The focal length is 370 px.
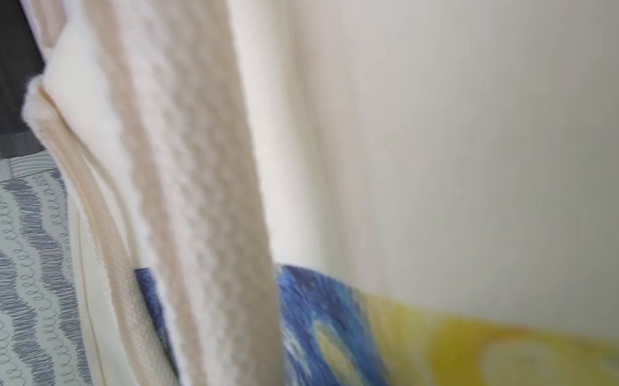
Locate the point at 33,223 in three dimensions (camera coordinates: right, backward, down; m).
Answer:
(-0.393, -0.527, 0.041)

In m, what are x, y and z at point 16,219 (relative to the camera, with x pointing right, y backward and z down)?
(-0.407, -0.516, 0.035)

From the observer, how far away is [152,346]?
177 mm

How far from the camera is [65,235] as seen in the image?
54.8 cm

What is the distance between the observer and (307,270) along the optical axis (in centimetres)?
8.3

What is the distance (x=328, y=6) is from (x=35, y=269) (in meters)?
0.630

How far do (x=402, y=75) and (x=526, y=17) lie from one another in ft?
0.046

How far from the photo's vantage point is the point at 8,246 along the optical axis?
1.670 feet

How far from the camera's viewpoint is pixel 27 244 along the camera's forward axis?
522 mm

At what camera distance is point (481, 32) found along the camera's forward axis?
41 millimetres

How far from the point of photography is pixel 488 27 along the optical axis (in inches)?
1.58

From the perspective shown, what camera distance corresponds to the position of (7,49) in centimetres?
31.1

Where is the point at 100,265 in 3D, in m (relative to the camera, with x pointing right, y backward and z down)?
(-0.101, -0.177, 0.033)

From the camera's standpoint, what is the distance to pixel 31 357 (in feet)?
1.698
